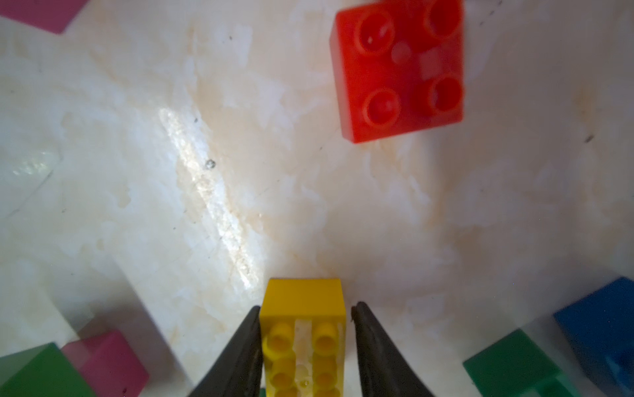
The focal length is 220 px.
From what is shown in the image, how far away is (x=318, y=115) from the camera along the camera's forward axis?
8.0 cm

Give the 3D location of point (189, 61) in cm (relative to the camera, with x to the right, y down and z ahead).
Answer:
(-4.1, -4.2, 7.6)

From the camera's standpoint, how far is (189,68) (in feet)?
0.250

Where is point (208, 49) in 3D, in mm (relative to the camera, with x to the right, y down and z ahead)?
(-34, -45, 75)

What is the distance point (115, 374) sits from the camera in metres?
0.101

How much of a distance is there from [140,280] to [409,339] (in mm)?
126

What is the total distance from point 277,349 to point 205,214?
55 millimetres

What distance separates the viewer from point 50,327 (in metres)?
0.105

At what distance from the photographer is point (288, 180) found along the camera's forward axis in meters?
0.086

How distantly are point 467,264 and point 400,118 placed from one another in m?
0.073

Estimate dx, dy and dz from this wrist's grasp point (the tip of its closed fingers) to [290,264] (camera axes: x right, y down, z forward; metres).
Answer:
(-0.009, -0.022, 0.001)

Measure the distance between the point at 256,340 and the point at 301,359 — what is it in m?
0.019

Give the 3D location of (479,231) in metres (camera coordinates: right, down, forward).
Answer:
(0.070, 0.015, 0.092)

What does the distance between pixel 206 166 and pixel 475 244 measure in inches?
4.49

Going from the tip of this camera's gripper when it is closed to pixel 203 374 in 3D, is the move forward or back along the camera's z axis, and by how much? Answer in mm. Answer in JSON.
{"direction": "forward", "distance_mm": 17}

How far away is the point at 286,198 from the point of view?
0.088 meters

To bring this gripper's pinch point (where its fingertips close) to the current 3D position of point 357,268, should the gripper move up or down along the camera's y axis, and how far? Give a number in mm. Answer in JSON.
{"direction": "up", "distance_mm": 20}

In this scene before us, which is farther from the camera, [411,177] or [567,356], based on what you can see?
[567,356]

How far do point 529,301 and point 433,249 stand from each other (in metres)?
0.054

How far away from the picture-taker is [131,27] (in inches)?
2.88

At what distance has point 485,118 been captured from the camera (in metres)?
0.081

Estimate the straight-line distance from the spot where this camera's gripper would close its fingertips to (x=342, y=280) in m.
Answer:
0.020

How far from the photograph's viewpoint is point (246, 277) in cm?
9.8

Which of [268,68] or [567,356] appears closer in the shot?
[268,68]

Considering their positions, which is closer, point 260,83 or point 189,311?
point 260,83
